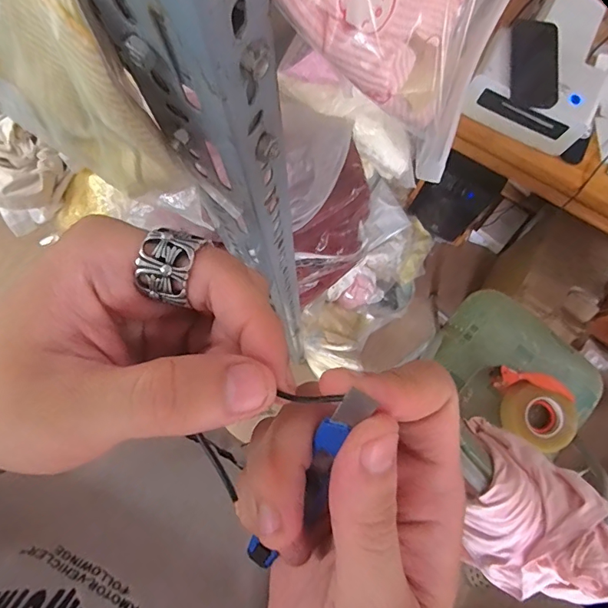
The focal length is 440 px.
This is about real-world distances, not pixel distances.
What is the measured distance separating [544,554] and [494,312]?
1.921 ft

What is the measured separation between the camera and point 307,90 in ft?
2.108

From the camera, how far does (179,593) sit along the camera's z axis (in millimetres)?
277

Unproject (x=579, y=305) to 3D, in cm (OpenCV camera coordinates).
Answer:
(78.6, 0.3, 126.1)

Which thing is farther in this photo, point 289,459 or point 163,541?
point 163,541

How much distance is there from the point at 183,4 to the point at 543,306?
4.307ft

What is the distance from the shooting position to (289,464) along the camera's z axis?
13.4cm

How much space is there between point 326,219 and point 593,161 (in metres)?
0.637

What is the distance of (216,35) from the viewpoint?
0.148 meters

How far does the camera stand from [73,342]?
131mm

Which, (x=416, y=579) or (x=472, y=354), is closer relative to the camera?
(x=416, y=579)

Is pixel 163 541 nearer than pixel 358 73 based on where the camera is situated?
No

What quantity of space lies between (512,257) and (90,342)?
1.476 meters

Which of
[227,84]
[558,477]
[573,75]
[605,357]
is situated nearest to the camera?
[227,84]

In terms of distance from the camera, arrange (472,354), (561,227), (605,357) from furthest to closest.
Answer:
(605,357) → (561,227) → (472,354)

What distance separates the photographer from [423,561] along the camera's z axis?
0.446ft

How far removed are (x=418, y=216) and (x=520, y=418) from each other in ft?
2.312

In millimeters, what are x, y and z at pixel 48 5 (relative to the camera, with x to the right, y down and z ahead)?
(-92, -108, 160)

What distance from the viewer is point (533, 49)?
2.604ft

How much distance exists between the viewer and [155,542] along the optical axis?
30.3 cm

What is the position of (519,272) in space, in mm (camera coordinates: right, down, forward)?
(623, -92, 1277)

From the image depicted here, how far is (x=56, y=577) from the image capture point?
0.821 ft

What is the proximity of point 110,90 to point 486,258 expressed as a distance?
1.548 m
